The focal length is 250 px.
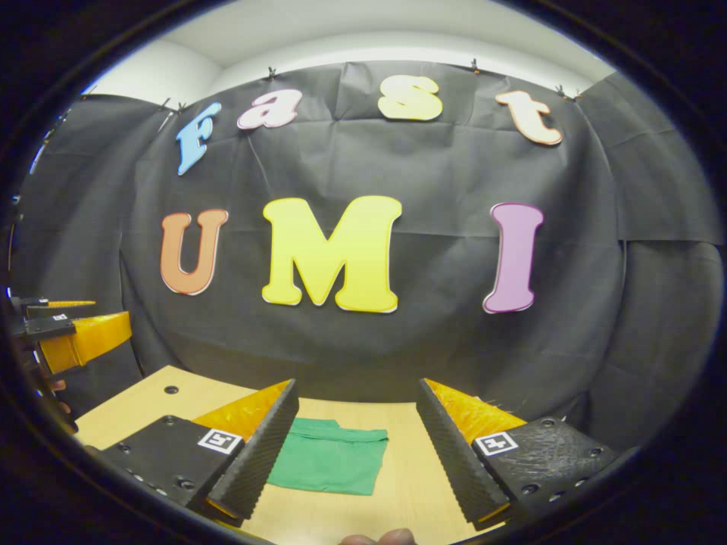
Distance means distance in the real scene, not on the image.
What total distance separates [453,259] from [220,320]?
0.65 metres

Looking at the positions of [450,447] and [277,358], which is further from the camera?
[277,358]

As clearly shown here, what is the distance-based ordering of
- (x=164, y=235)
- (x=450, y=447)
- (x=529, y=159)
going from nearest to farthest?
(x=450, y=447), (x=529, y=159), (x=164, y=235)

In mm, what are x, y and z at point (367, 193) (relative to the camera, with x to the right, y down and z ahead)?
(11, -224, 576)

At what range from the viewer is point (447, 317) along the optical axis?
54.7 cm

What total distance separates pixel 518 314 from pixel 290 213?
668mm

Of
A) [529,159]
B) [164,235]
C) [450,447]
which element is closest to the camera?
[450,447]

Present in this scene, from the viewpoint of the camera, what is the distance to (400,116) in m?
0.58

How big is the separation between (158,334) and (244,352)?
41.4 centimetres

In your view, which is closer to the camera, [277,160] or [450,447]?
[450,447]

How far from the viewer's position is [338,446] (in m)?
0.42

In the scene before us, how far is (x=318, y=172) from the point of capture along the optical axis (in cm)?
59.0

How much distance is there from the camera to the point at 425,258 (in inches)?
21.68

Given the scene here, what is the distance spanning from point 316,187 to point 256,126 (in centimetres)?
38.0

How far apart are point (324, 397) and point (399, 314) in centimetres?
37.2

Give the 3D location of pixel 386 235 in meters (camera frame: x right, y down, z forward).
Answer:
(0.054, -0.098, 0.561)

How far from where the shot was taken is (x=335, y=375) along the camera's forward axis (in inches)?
23.39

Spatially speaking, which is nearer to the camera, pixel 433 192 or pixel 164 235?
pixel 433 192

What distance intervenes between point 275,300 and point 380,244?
0.31 metres

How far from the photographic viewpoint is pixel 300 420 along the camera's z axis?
514 mm

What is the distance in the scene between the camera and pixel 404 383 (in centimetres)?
59.9

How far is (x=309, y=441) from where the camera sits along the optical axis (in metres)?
0.43

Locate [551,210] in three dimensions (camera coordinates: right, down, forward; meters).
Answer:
(0.524, -0.200, 0.502)
